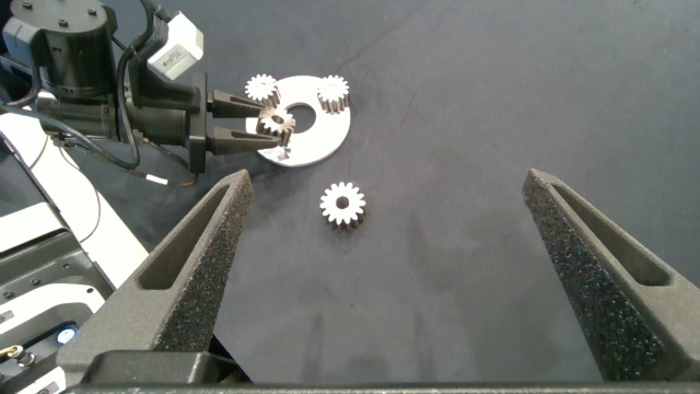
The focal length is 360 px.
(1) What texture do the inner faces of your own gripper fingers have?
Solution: Rough and speckled
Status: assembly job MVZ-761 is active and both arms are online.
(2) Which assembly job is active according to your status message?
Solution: MVZ-761
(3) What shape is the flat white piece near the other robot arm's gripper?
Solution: A round disc with a central hole
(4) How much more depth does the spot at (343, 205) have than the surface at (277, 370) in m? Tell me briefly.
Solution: My estimate is 0.056 m.
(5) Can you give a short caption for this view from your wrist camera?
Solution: A robot arm grips a small gear at a white base while another gear lies on the dark table.
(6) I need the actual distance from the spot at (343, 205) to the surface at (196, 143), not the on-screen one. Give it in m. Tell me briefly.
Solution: approx 0.173 m
